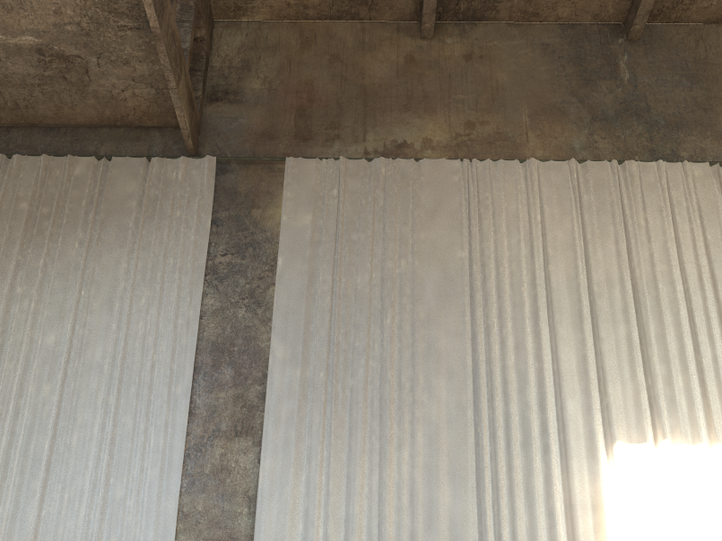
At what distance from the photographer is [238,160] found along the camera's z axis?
11.7 metres

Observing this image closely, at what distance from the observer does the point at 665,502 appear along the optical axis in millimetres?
8815

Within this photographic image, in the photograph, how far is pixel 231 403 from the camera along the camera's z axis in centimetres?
963

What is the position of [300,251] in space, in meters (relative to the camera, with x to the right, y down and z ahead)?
(-0.80, -0.24, 10.65)

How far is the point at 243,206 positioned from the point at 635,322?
5.49m

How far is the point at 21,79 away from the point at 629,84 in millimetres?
8769

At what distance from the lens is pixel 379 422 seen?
9.35m

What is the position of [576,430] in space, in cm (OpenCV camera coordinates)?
(257, 190, 924)

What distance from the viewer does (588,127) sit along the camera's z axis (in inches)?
473

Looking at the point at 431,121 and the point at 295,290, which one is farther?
the point at 431,121

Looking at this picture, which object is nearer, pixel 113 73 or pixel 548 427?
pixel 548 427

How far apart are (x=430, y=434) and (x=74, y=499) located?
4.22 metres

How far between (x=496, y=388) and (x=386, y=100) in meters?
4.98

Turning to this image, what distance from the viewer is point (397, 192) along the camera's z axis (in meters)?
11.2

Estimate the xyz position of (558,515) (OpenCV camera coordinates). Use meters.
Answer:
(2.24, 2.77, 8.65)

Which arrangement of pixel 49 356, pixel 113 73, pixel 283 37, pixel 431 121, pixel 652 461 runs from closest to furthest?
1. pixel 652 461
2. pixel 49 356
3. pixel 113 73
4. pixel 431 121
5. pixel 283 37

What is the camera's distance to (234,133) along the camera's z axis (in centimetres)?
1198

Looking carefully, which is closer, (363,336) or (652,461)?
(652,461)

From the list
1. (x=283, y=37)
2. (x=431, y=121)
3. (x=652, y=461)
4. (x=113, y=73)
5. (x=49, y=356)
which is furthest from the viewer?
(x=283, y=37)

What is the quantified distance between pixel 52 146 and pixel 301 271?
4353 millimetres

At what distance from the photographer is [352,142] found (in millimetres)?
11868

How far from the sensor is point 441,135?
11.9 meters

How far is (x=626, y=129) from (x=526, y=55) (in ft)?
6.51
